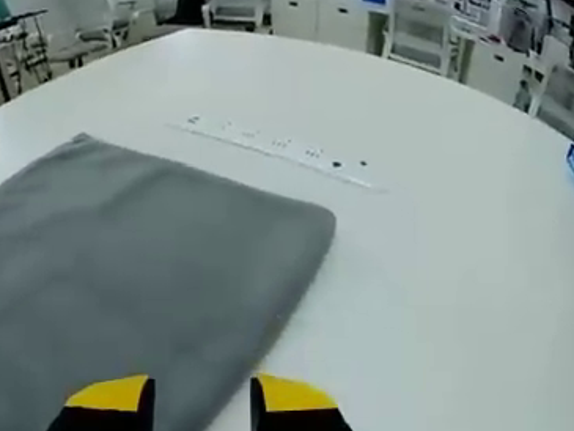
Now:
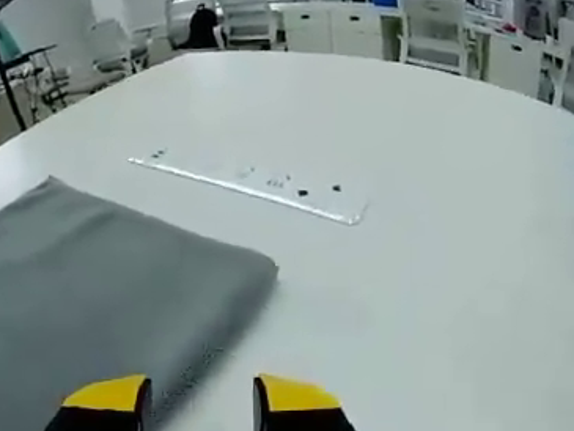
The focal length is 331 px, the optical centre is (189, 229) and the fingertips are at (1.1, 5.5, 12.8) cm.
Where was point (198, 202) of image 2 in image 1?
[246, 164]
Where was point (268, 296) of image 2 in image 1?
[327, 252]
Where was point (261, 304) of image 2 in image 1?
[322, 260]
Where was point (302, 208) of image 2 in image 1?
[339, 176]
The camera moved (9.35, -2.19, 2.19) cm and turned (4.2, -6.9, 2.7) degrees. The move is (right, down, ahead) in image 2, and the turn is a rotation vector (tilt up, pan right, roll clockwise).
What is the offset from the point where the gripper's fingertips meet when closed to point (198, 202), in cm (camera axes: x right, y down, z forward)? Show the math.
Match in image 1: (246, 164)
Lens distortion: small
With the camera's turn undone = (246, 164) rotated by (-4.2, 6.9, -2.7) degrees = (285, 184)
Shift in x = 285 - 198 = 87 px
Pixels from centre = 285 - 189 = 96 px
Depth = (focal length × move right - pixels from centre × move ahead) / shift = (331 × 9.35 - 96 × 2.19) / 87 = (3094.85 - 210.24) / 87 = 2884.61 / 87 = 33.2 cm
Right of the camera = (x - centre x) × depth / focal length = (198 - 189) × 33.2 / 331 = 0.9 cm
Down from the camera = (y - centre y) × depth / focal length = (202 - 229) × 33.2 / 331 = -2.7 cm
From the fingertips = (right, down, depth) - fingertips = (0.9, -2.7, 33.2) - (1.1, 5.5, 12.8) = (-0.2, -8.2, 20.4) cm
If I closed now, would that point be between the fingertips? no
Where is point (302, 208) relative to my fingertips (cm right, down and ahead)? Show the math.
Match in image 1: (339, 176)
Lens distortion: too large to triangulate
Estimated depth ≈ 28.4 cm
Right of the camera ≈ 10.1 cm
Down from the camera ≈ -1.8 cm
From the fingertips = (right, down, depth) - fingertips = (10.1, -1.8, 28.4) - (1.1, 5.5, 12.8) = (9.0, -7.3, 15.6) cm
If I closed now, would that point be between the fingertips? no
